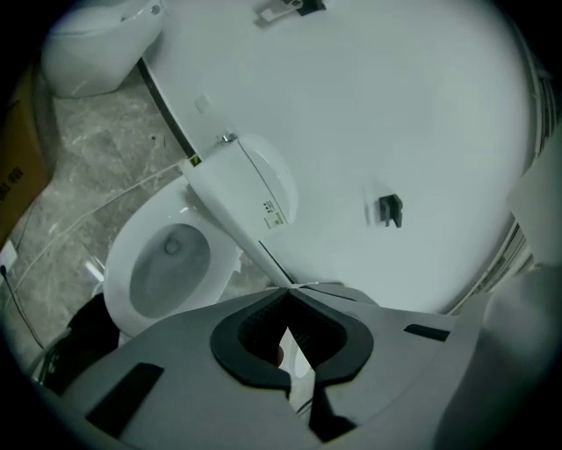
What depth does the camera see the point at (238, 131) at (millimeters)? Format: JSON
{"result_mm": 596}

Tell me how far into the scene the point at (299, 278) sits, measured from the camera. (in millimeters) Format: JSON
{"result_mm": 1371}

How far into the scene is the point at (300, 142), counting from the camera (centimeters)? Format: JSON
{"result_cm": 57.3}

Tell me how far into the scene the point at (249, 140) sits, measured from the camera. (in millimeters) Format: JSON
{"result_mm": 369}

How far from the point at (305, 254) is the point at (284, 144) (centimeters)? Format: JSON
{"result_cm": 83.0}

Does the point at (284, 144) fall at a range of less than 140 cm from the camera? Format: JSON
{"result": true}

